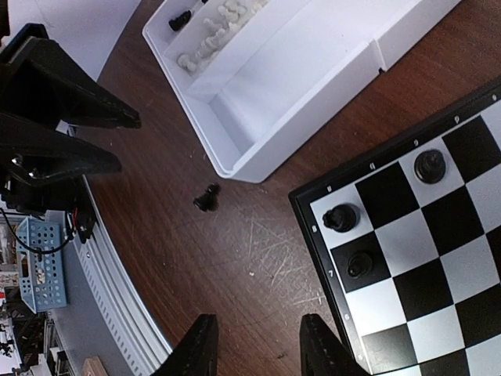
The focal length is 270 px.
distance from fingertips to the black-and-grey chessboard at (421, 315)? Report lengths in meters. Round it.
0.11 m
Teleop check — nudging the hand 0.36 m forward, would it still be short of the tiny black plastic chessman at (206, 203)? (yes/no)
No
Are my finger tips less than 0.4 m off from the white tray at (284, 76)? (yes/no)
Yes
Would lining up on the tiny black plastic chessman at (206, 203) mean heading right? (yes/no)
No
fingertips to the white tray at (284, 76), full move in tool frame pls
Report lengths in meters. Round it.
0.02 m to the right, 0.09 m up, 0.17 m forward
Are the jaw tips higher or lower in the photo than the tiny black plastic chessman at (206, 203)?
Lower
